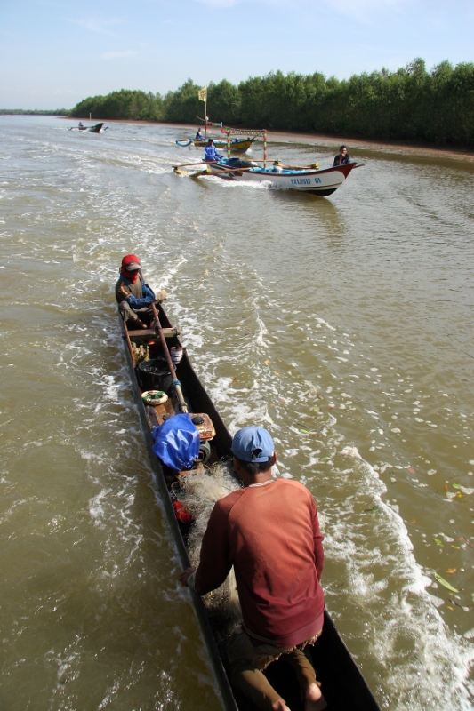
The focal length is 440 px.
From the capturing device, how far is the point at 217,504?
8.44ft

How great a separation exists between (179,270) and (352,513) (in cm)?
891

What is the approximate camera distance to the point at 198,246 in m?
14.3

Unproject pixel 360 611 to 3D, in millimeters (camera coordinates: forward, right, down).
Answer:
(3971, 1121, 2326)

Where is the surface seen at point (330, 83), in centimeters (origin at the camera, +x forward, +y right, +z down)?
(6444, 1374, -4010)

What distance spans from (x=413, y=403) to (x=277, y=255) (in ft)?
25.7

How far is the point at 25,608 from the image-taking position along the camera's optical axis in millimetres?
3971

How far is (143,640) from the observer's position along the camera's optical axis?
3.75 metres

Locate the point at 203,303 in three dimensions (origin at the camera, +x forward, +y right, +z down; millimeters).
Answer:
(10289, -794, -1222)

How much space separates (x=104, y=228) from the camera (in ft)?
52.3

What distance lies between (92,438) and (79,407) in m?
0.81

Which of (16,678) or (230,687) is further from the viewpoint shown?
(16,678)

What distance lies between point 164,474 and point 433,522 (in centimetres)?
299

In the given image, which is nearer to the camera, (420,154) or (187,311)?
(187,311)

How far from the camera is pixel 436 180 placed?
2602cm

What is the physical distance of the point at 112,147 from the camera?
3962 centimetres

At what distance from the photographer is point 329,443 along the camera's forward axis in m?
5.97

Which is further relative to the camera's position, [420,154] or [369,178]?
[420,154]

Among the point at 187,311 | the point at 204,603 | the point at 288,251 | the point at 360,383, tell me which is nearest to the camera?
the point at 204,603

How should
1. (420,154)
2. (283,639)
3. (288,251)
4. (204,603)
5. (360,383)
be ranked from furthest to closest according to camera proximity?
(420,154), (288,251), (360,383), (204,603), (283,639)

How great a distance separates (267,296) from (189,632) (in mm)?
7898

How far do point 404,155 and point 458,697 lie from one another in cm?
4387

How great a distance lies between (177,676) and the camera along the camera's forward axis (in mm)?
3520
